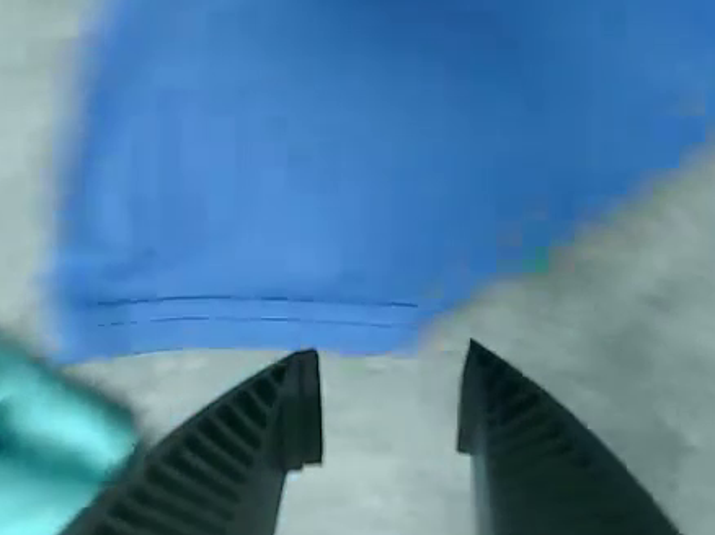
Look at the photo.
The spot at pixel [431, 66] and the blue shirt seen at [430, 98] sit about 0.010 m from each other.
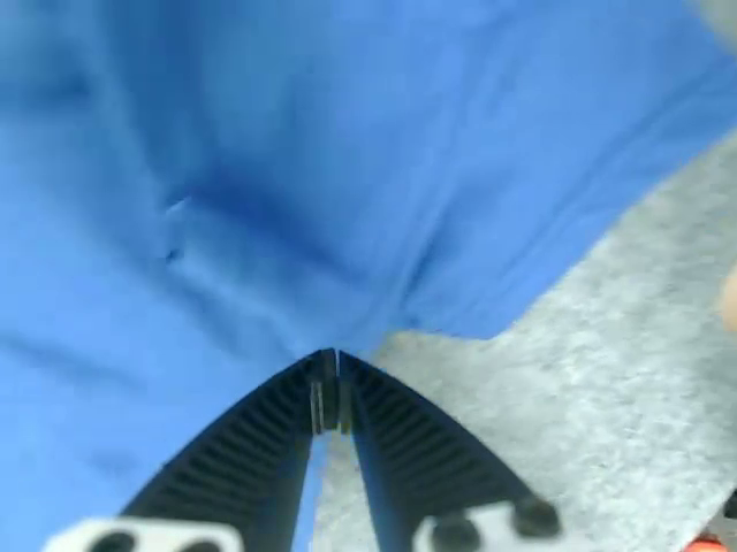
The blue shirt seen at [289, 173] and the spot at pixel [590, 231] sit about 0.096 m from each other.
